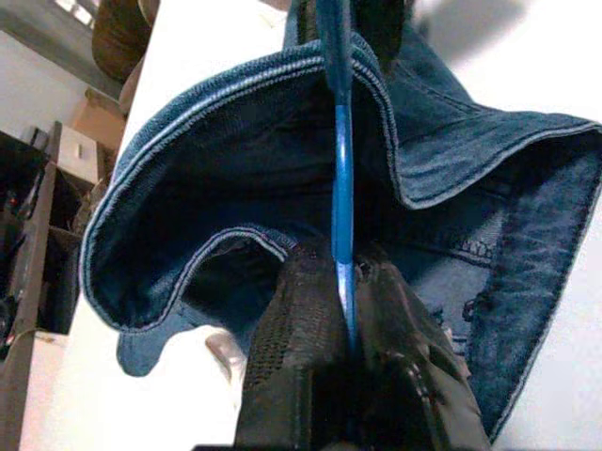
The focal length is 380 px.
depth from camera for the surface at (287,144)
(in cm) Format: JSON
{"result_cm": 10.4}

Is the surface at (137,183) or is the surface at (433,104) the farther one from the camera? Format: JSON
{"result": "surface at (433,104)"}

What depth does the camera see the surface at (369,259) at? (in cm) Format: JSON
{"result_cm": 7.5}

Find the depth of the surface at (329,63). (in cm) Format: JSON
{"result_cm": 7.0}

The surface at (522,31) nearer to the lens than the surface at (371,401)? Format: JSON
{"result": false}

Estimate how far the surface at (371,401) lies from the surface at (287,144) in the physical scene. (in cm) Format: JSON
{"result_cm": 6.8}

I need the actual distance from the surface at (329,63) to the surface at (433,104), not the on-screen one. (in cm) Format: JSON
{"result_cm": 13.9}

